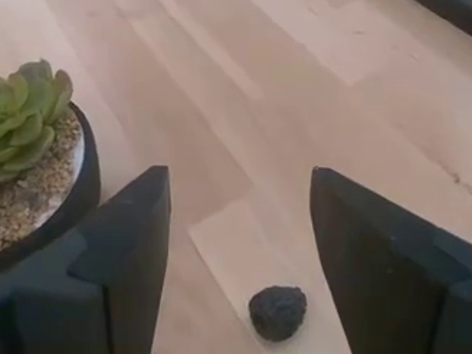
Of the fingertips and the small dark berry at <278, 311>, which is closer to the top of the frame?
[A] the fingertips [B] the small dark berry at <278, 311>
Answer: [A]
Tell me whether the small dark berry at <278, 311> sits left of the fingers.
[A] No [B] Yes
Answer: [A]
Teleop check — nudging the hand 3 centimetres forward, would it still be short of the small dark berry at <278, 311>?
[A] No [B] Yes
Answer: [B]
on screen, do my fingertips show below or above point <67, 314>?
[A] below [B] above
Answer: [B]
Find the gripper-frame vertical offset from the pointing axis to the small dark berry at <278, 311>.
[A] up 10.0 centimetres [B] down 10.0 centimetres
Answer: [B]
